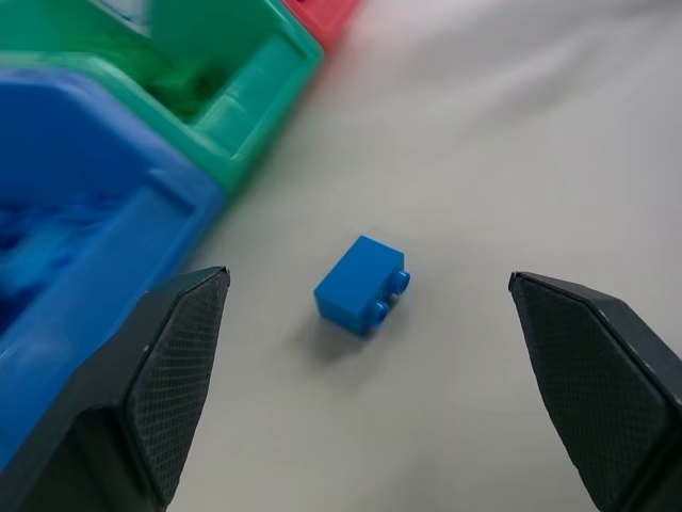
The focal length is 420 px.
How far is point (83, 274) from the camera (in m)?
0.129
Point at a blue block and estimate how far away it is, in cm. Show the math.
Pixel: (362, 284)
Edge pixels: (336, 323), (390, 247)
Apparent span = √((390 - 336)² + (323 - 247)²) = 93 px
Actual span ≈ 3.4 cm
Depth = focal length × actual span / apparent span = 420 × 3.4 / 93 = 15.4 cm
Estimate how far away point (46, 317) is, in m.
0.118
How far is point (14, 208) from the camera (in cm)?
21.4
